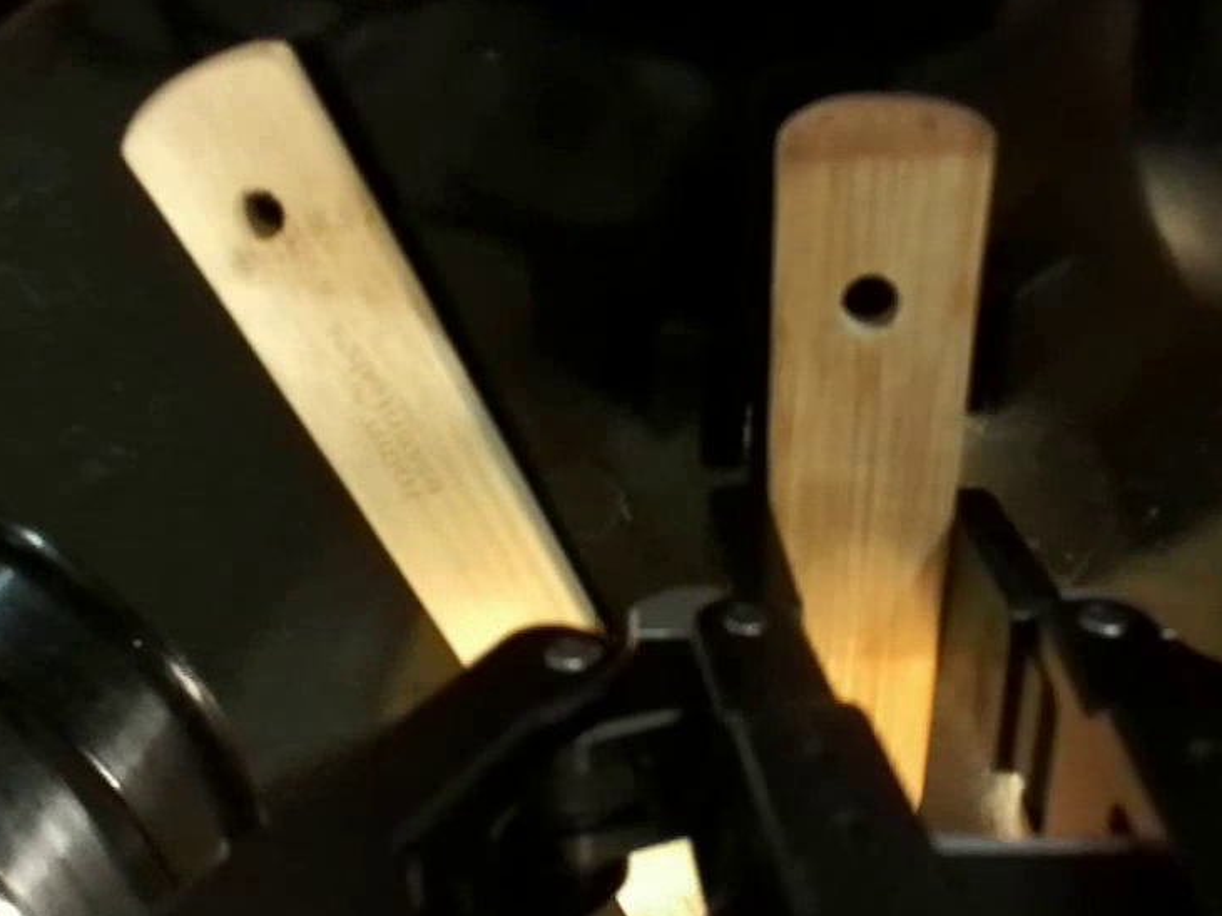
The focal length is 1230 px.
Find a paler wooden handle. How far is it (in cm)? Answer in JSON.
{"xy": [881, 156], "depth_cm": 14.4}
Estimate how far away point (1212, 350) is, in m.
0.192
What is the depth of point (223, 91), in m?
0.172
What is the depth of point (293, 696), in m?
0.220
